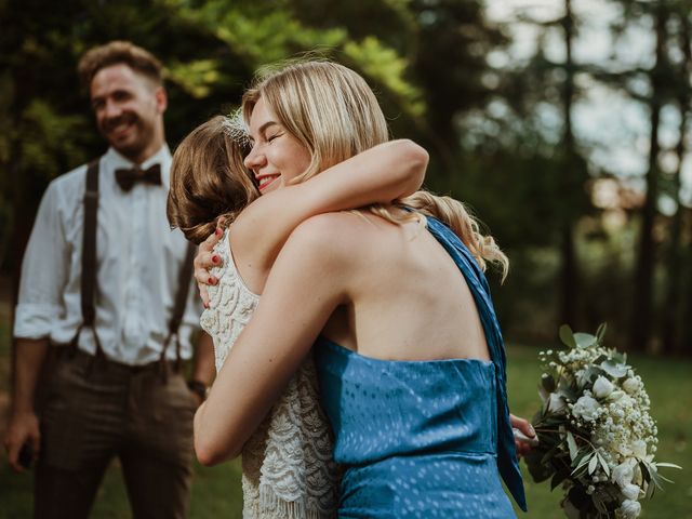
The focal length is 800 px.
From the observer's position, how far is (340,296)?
1.70 m

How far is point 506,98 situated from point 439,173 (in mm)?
4740

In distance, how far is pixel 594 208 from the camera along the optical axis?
2047 cm

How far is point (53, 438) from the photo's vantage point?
339cm

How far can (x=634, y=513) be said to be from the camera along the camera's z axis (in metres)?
2.37

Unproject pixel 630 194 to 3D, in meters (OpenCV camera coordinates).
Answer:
(7.54, -1.73, 21.12)

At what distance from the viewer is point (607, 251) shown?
2350cm

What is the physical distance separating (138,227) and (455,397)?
7.35 ft

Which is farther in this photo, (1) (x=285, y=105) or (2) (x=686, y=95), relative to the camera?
(2) (x=686, y=95)

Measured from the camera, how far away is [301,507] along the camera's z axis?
1.82 meters

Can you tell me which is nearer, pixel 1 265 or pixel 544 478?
pixel 544 478

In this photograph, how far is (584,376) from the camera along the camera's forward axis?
2547mm

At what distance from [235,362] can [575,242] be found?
889 inches

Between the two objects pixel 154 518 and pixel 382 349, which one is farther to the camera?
pixel 154 518

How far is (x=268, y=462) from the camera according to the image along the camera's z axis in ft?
6.02

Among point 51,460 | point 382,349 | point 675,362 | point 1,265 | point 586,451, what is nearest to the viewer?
point 382,349

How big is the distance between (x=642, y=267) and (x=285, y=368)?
64.8ft

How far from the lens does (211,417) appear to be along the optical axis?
5.78 ft

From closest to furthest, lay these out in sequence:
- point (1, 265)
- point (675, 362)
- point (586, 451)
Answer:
1. point (586, 451)
2. point (1, 265)
3. point (675, 362)

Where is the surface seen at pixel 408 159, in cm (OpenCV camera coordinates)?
(14, -23, 184)

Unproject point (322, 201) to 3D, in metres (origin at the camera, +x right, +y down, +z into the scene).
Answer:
(-0.05, -0.13, 1.76)

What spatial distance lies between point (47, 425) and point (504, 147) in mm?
19143

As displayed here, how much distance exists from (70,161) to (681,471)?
603 centimetres
